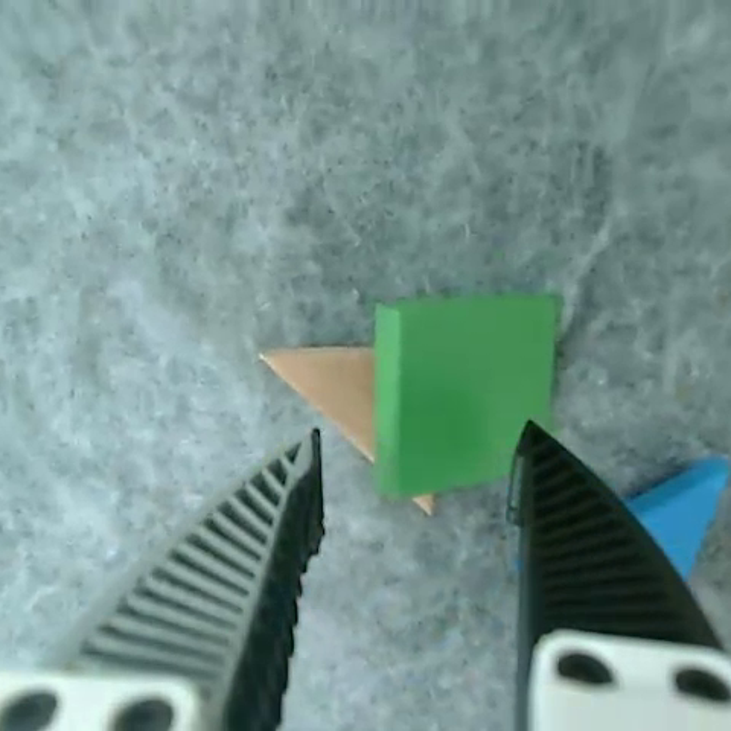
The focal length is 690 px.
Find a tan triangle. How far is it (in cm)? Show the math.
Location: (328, 386)
Opposite edges: (315, 409), (370, 349)
Apparent size = sqrt((370 - 315)^2 + (409 - 349)^2) = 81 px
Physical size: about 1.5 cm
Depth = focal length * physical size / apparent size = 690 * 1.5 / 81 = 12.8 cm
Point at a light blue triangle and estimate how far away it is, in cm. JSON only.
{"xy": [678, 510], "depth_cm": 13.4}
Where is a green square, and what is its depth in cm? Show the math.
Location: (466, 392)
Opposite edges: (466, 296), (466, 486)
Apparent size = 486 - 296 = 190 px
Physical size: about 3.5 cm
Depth = focal length * physical size / apparent size = 690 * 3.5 / 190 = 12.7 cm
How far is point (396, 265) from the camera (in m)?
0.127
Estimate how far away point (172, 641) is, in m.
0.079
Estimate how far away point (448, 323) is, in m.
0.119
